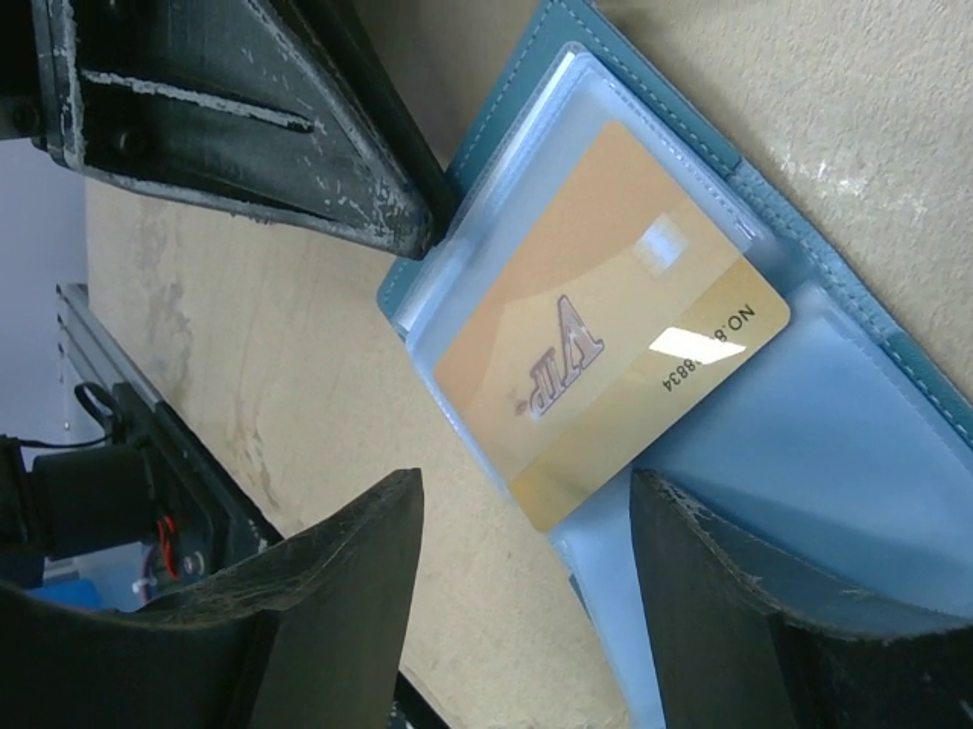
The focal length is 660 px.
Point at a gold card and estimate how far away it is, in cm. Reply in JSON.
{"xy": [630, 310], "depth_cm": 13.3}
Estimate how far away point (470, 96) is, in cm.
18.9
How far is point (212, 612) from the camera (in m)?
0.064
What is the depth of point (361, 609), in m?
0.093
